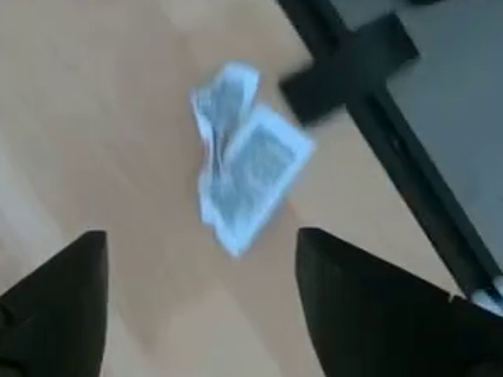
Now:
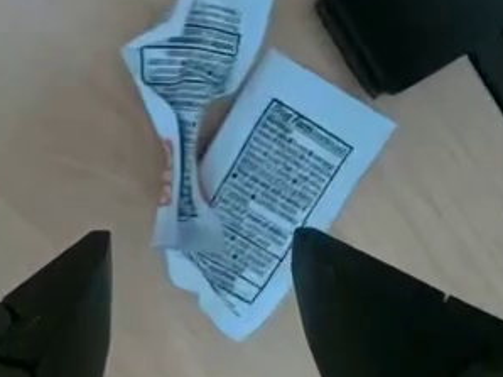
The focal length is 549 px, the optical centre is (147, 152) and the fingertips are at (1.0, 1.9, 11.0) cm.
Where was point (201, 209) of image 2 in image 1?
[223, 174]
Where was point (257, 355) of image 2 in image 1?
[249, 269]
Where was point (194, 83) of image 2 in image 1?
[222, 114]
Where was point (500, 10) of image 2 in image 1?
[359, 90]
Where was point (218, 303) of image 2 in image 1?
[225, 229]
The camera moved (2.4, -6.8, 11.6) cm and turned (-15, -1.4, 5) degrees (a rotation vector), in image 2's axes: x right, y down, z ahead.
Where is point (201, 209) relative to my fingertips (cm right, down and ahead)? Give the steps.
Match in image 1: (223, 174)
Lens distortion: small
Without the rotation = (223, 174) rotated by (15, 1.4, -5) degrees = (234, 21)
Shift in y = 21 − 209 = -188 px
Pixels from centre = 21 − 152 = -131 px
Depth = (focal length × move down − pixels from centre × move ahead) ÷ shift = (549 × (-6.8) − (-131) × 11.6) ÷ (-188) = (-3733.2 − (-1519.6)) ÷ (-188) = -2213.6 ÷ (-188) = 11.8 cm
Right of the camera = (x − centre x) × depth ÷ focal length = (201 − 147) × 11.8 ÷ 549 = 1.2 cm
Down from the camera = (y − centre y) × depth ÷ focal length = (209 − 152) × 11.8 ÷ 549 = 1.2 cm
From the fingertips = (right, down, depth) − fingertips = (1.2, 1.2, 11.8) − (1.0, 1.9, 11.0) = (0.2, -0.7, 0.8) cm
Between the fingers? maybe
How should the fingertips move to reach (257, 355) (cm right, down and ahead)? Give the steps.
Match in image 1: (249, 269)
Lens distortion: small
Without the rotation = (249, 269) rotated by (15, 1.4, -5) degrees = (264, 114)
Shift in y = 114 − 355 = -241 px
Pixels from centre = 114 − 152 = -38 px
Depth = (focal length × move down − pixels from centre × move ahead) ÷ shift = (549 × (-6.8) − (-38) × 11.6) ÷ (-241) = (-3733.2 − (-440.8)) ÷ (-241) = -3292.4 ÷ (-241) = 13.7 cm
Right of the camera = (x − centre x) × depth ÷ focal length = (257 − 147) × 13.7 ÷ 549 = 2.7 cm
Down from the camera = (y − centre y) × depth ÷ focal length = (355 − 152) × 13.7 ÷ 549 = 5.1 cm
From the fingertips = (right, down, depth) − fingertips = (2.7, 5.1, 13.7) − (1.0, 1.9, 11.0) = (1.7, 3.2, 2.7) cm
Between the fingers? no
